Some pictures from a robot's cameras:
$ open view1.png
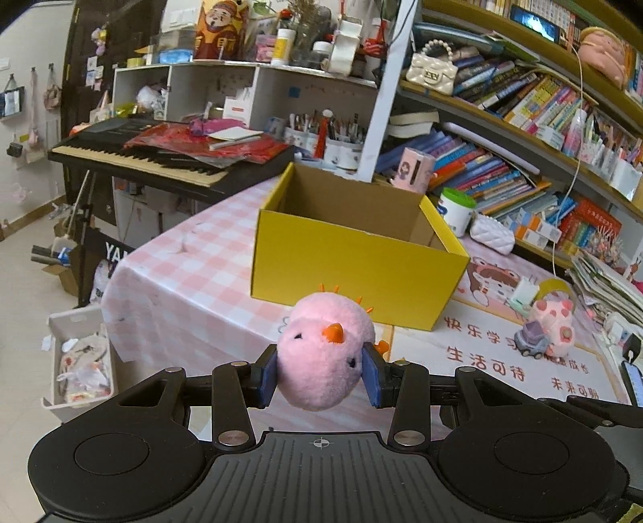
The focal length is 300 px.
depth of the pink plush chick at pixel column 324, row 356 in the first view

12.8 centimeters

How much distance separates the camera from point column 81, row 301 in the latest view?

108.1 centimeters

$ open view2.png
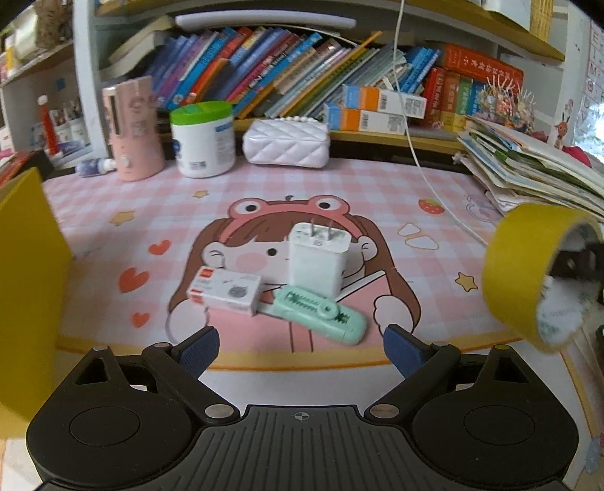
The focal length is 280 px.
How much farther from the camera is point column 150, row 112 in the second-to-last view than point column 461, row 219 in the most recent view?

64.7 centimeters

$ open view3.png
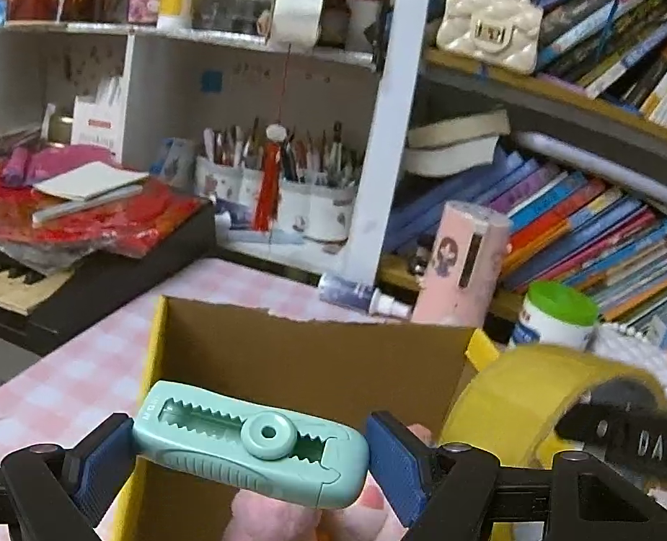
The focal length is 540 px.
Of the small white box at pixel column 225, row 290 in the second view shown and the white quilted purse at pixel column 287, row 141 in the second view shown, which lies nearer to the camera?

the small white box

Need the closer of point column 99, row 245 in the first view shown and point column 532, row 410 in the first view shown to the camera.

point column 532, row 410 in the first view shown

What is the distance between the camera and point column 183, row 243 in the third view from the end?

41.8 centimeters

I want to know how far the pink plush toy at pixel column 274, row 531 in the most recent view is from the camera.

23.3 centimeters

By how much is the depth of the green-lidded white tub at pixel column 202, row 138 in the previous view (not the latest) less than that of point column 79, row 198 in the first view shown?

67.8 centimeters

